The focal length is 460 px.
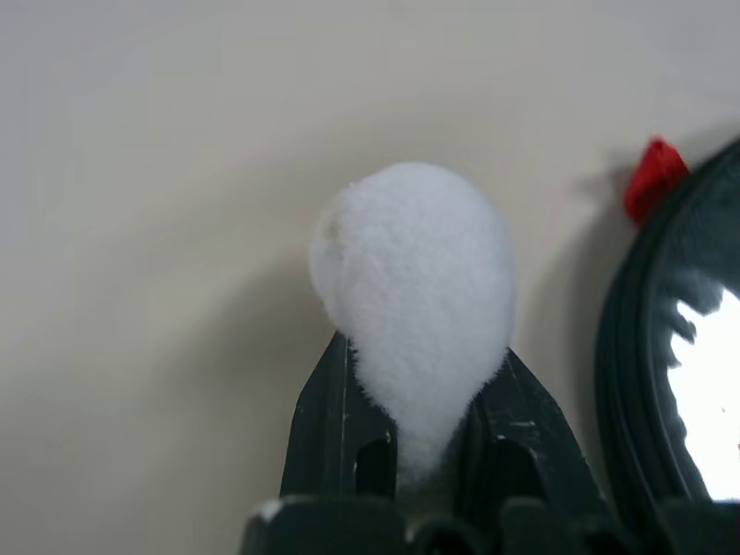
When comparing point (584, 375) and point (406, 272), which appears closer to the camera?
point (406, 272)

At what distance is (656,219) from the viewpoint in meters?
0.120

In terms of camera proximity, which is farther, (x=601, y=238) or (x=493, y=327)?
(x=601, y=238)

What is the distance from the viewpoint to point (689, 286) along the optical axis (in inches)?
4.39

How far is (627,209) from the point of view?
0.443ft

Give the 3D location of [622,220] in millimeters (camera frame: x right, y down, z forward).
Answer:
(75, -17, 136)

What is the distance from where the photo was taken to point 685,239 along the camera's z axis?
4.48 inches

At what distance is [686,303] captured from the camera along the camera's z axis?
0.110 meters

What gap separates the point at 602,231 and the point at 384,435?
105mm

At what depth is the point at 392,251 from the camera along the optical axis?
0.068 metres

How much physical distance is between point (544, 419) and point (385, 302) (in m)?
0.028

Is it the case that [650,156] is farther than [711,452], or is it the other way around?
[650,156]

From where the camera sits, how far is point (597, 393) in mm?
104

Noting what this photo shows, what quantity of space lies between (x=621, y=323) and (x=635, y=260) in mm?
19

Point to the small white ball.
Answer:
(409, 312)

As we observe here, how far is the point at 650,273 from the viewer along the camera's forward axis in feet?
0.347

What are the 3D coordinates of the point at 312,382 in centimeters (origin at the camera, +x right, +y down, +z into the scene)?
(-0.9, 1.6, 6.9)

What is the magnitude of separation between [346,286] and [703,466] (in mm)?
83
